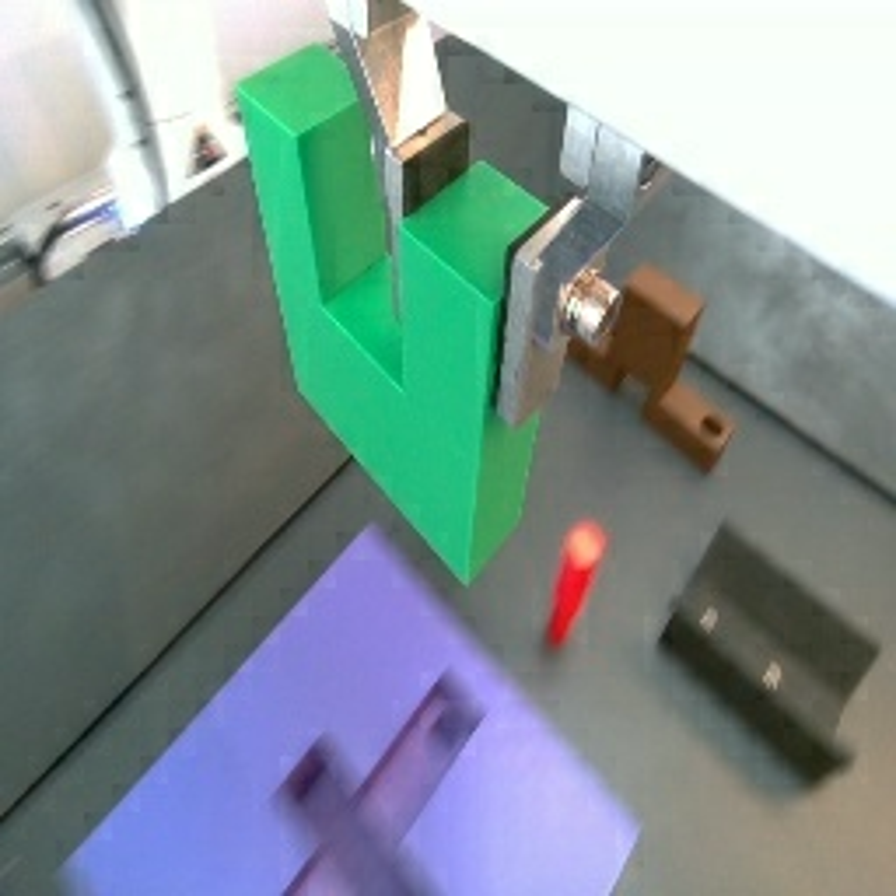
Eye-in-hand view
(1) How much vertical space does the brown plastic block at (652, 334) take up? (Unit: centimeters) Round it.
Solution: 10
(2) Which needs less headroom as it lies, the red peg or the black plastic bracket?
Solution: black plastic bracket
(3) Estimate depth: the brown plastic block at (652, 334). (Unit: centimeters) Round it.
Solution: 47
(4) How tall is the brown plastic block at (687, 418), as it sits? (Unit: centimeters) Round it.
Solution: 3
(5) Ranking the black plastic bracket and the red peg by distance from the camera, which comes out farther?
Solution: black plastic bracket
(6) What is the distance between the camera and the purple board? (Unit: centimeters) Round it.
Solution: 33
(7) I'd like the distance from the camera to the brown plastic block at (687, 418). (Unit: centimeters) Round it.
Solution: 49
